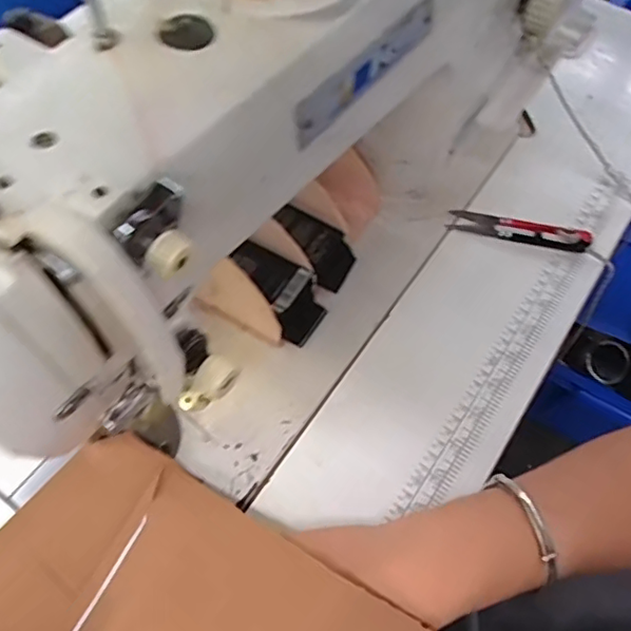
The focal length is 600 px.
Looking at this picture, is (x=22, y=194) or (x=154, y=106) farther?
(x=154, y=106)

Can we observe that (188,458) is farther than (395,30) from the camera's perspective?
Yes

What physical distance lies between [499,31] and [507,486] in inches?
12.59

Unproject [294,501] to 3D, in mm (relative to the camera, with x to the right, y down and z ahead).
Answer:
(-12, 112, 361)

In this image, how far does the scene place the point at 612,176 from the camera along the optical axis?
1.552ft

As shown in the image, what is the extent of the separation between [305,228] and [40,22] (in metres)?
0.223

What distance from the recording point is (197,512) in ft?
1.107

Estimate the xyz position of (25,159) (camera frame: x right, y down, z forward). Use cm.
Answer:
(-9.4, -5.0, 19.4)

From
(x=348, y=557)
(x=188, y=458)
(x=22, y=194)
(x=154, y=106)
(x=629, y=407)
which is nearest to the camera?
(x=22, y=194)

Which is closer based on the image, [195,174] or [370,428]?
[195,174]

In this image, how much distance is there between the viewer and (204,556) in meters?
0.319

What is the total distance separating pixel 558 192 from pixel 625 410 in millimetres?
452

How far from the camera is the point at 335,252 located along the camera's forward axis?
431mm

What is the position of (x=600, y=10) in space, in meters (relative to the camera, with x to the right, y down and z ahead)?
(0.284, -0.303, 0.594)

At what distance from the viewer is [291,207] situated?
17.16 inches

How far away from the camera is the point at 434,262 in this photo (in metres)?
0.442

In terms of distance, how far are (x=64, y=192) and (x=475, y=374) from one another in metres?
0.296

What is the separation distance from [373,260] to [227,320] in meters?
0.117

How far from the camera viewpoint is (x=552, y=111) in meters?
0.462

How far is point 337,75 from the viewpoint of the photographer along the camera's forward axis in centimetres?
25.7

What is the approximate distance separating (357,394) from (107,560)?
0.178m

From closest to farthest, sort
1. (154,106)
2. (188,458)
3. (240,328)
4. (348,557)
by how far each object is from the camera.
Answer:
(154,106) → (348,557) → (188,458) → (240,328)

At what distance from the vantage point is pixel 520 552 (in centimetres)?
31.2
